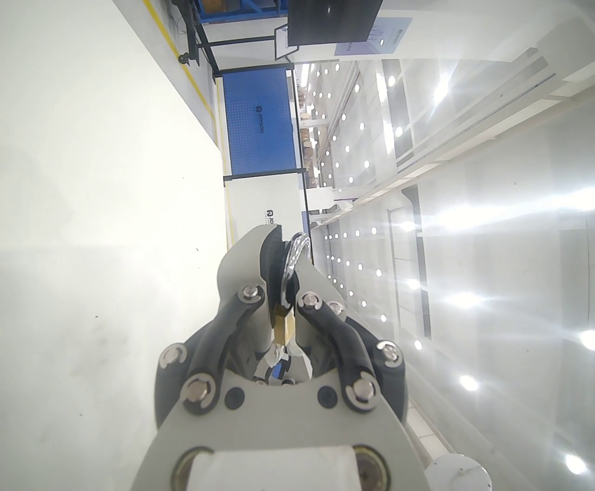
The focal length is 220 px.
camera-to-surface at (271, 141) distance: 9.7 feet
the surface at (388, 143) z-depth: 14.7 feet
point-to-point distance the surface at (388, 143)–the surface at (493, 429): 16.4 feet
depth of the surface at (495, 103): 8.0 feet
distance from the surface at (495, 103) to the surface at (271, 141): 9.1 feet
the surface at (493, 429) camera range: 8.9 feet
depth of the surface at (412, 106): 12.5 feet
estimated 3D distance, the surface at (83, 227) to the surface at (412, 106): 16.3 feet
